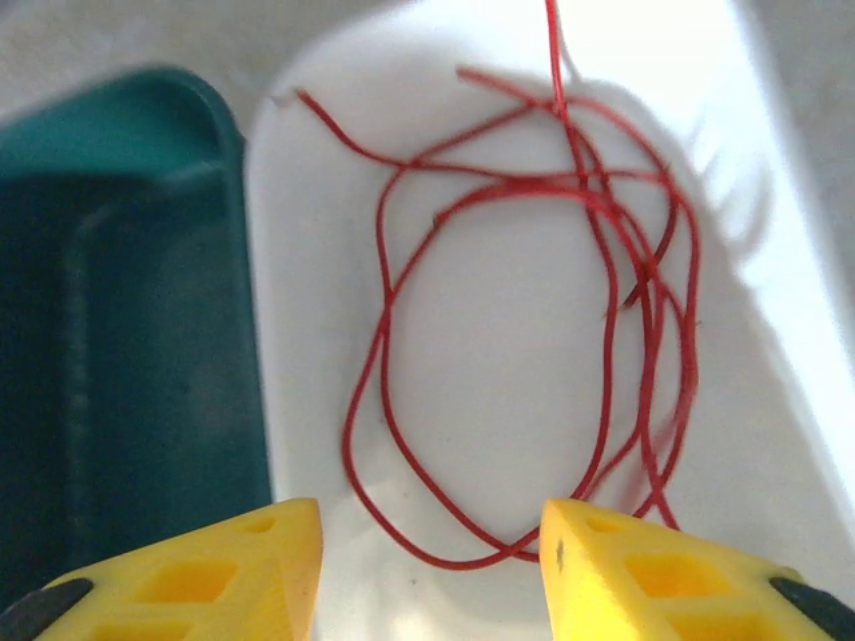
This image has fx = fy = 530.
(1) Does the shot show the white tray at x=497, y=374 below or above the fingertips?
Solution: above
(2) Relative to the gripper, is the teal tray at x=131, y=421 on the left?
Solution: yep
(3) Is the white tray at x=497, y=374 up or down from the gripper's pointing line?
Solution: down
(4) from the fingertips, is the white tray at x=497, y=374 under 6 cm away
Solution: nope
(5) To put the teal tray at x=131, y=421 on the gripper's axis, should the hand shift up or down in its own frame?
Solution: down
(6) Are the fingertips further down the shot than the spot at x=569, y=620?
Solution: nope
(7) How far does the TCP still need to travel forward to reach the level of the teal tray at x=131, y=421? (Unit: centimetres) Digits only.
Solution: 14.8
